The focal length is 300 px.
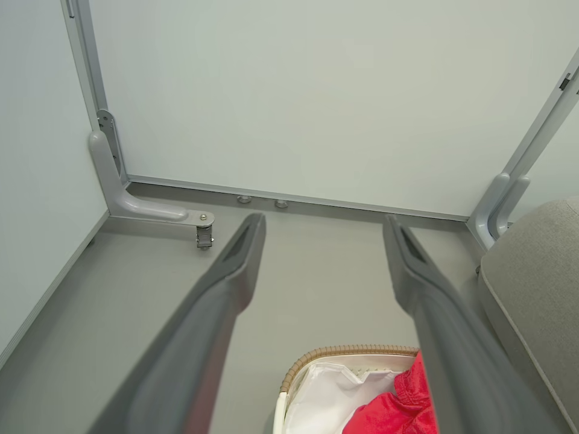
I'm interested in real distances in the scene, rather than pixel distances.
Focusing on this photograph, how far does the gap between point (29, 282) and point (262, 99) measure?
0.483 metres

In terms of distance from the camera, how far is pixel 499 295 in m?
0.534

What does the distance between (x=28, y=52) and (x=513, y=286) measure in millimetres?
804

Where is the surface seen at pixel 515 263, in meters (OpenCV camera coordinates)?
(0.411, 0.086, 0.509)

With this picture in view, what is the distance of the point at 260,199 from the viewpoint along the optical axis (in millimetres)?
795

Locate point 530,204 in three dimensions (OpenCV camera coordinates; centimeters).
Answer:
(66.4, -3.5, 76.0)

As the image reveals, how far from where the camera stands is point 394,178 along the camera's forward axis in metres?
0.729

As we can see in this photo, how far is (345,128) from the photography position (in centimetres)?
64.8

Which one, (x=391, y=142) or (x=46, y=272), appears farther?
(x=391, y=142)

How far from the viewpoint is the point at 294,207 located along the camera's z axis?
789mm

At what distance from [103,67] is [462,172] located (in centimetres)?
81.2

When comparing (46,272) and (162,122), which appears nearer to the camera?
(46,272)

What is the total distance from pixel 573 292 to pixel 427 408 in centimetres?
28.2

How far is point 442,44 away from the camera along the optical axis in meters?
0.534

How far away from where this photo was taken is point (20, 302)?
0.416 meters

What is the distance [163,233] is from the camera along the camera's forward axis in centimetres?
64.9

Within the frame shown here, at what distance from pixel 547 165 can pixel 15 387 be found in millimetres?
1111

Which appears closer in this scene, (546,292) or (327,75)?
(546,292)

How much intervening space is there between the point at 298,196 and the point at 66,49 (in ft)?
1.700

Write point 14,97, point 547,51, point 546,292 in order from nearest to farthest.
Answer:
point 14,97 → point 546,292 → point 547,51

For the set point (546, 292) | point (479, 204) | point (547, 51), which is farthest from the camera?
point (479, 204)

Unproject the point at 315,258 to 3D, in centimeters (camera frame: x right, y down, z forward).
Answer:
(5.8, 9.2, 66.3)

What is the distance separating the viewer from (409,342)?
545mm
